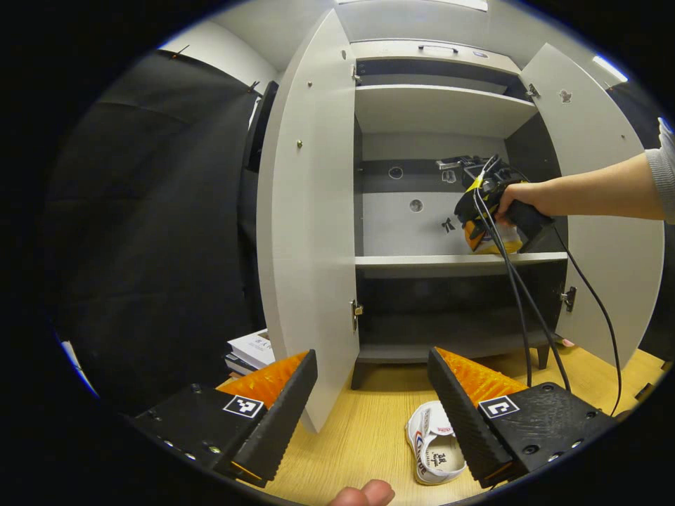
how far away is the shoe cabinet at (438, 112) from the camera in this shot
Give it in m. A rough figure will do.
0.51
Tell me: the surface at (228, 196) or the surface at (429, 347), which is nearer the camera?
surface at (429, 347)
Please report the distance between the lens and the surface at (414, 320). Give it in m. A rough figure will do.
0.58
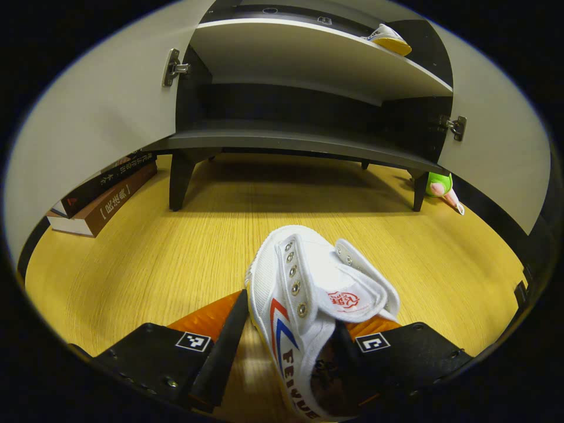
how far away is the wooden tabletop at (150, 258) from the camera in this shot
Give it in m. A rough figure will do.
0.20
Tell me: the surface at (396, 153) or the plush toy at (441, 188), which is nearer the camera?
surface at (396, 153)
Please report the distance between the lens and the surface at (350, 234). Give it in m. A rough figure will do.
0.29
